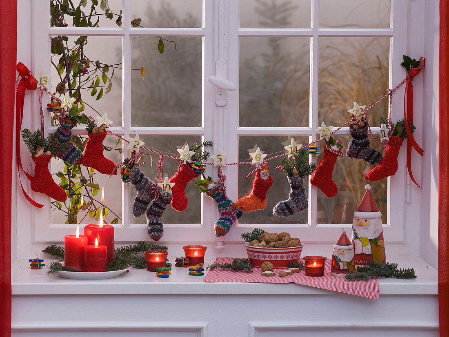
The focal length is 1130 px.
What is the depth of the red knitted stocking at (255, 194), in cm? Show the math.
Opposite edges: (269, 174), (242, 211)
True size ≈ 13.5 cm
Apparent size = √((269 − 242)² + (211 − 174)²) = 46 px
Distance = focal length × true size ÷ apparent size = 1130 × 13.5 ÷ 46 = 331.6 cm
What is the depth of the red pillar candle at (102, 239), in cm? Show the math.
Opposite edges: (107, 224), (107, 263)
True size ≈ 11.3 cm
Apparent size = 263 − 224 = 39 px
Distance = focal length × true size ÷ apparent size = 1130 × 11.3 ÷ 39 = 327.4 cm
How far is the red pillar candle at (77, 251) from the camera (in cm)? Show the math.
Opposite edges: (77, 225), (77, 270)
True size ≈ 12.7 cm
Apparent size = 270 − 225 = 45 px
Distance = focal length × true size ÷ apparent size = 1130 × 12.7 ÷ 45 = 318.9 cm
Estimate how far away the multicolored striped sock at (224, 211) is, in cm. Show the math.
Opposite edges: (211, 182), (224, 235)
True size ≈ 16.2 cm
Apparent size = √((224 − 211)² + (235 − 182)²) = 55 px
Distance = focal length × true size ÷ apparent size = 1130 × 16.2 ÷ 55 = 332.8 cm
